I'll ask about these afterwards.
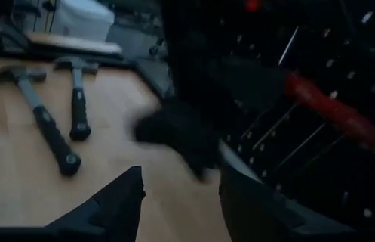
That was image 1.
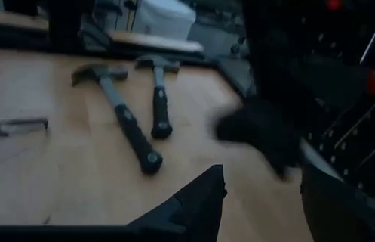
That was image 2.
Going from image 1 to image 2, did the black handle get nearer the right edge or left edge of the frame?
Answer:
right edge
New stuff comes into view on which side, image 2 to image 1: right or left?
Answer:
right
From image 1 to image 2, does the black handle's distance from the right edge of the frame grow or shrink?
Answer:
shrink
